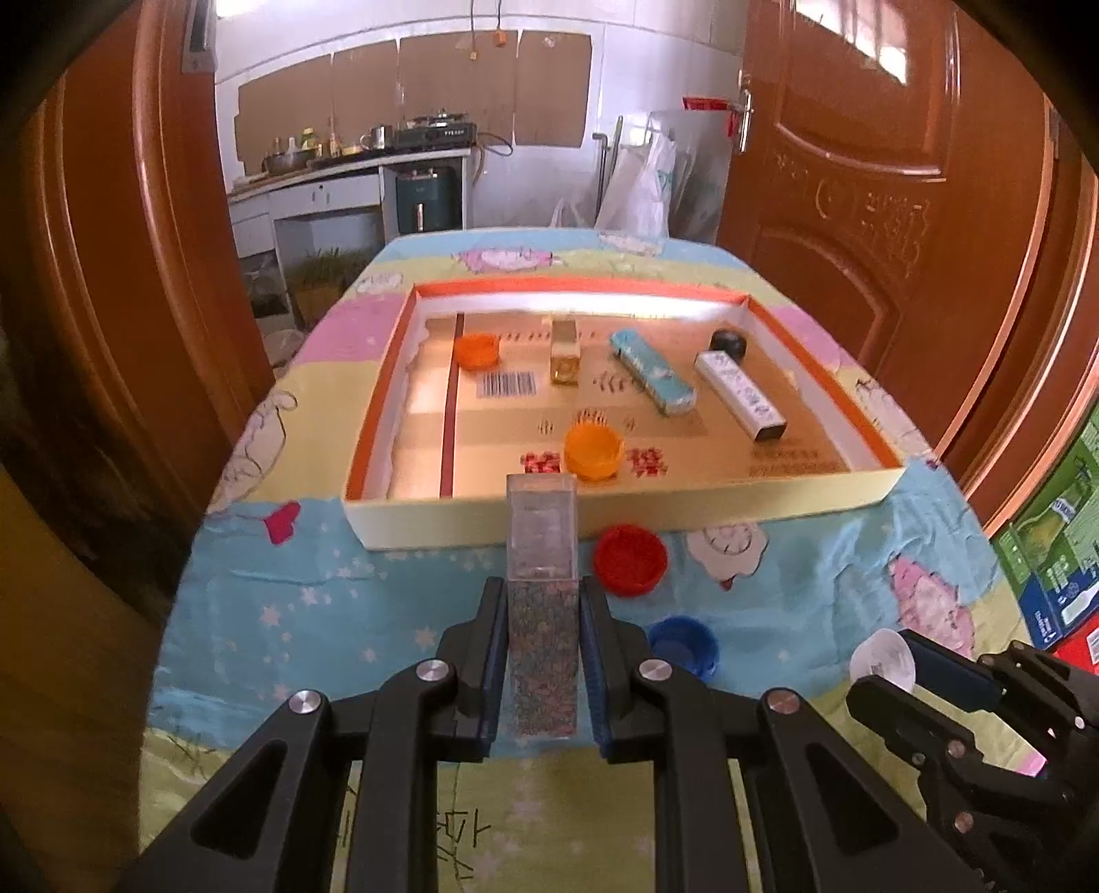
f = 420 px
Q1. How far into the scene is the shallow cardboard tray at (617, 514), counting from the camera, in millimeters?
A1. It's roughly 173 mm from the lens.

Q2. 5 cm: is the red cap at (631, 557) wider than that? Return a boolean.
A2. False

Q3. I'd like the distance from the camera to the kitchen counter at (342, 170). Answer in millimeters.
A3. 1132 mm.

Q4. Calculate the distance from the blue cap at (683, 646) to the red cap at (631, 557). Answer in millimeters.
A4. My estimate is 43 mm.

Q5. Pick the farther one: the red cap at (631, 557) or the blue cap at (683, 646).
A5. The red cap.

